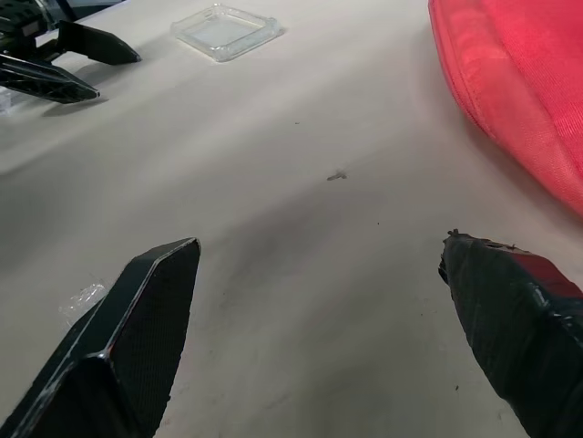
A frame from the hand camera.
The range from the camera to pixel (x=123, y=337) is 6.0 cm.
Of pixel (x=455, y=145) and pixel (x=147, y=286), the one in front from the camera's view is pixel (x=147, y=286).
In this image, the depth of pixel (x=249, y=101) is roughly 23.6 cm.
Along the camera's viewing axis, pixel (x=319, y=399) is 9.9 cm out.
